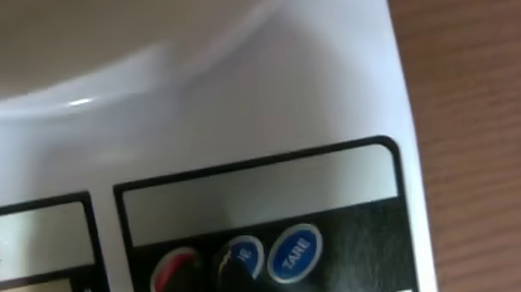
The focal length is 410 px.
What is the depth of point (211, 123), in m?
0.095
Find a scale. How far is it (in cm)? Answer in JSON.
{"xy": [0, 230], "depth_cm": 9.4}
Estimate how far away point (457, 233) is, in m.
0.117
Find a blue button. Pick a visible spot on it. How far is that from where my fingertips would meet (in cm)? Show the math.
Where the fingertips would meet: pixel (208, 283), depth ≈ 9.5 cm
Blue button: pixel (294, 256), depth ≈ 9.7 cm
Forward = object depth - fingertip depth = 9.7 - 9.5 = 0.2 cm
Right of the fingertips ≈ 2.0 cm
Down from the fingertips ≈ -0.6 cm
Distance = √(forward² + right² + down²) = √(0.2² + 2.0² + (-0.6)²) = 2.1 cm
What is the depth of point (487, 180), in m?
0.119
